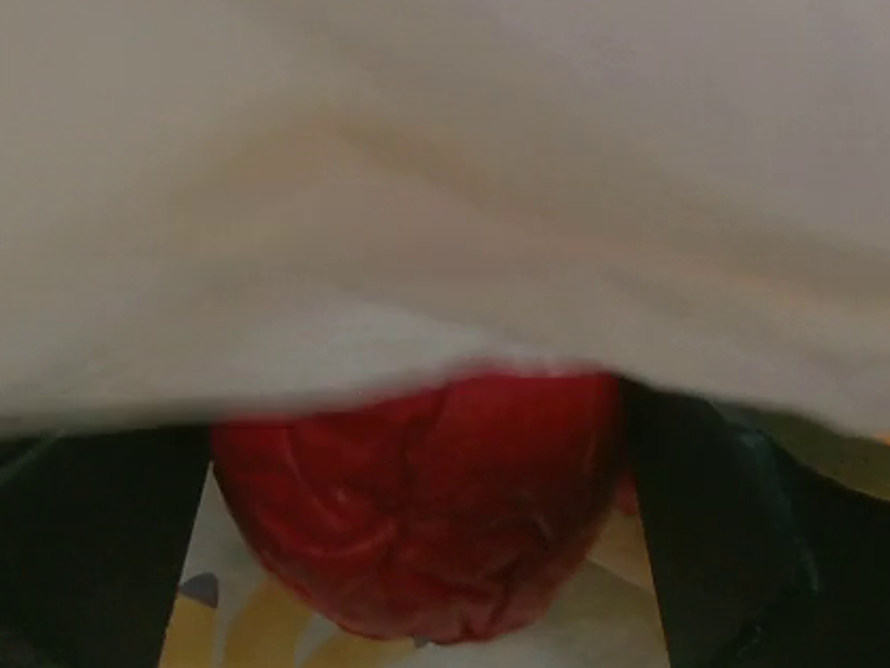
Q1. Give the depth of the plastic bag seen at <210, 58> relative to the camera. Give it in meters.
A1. I'd say 0.162 m.

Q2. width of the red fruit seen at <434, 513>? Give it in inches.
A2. Somewhere near 2.1 in.

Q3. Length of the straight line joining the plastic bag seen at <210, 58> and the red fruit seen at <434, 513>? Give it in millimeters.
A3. The distance is about 96 mm.

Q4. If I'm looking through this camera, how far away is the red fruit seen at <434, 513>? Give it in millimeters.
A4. The depth is 118 mm.

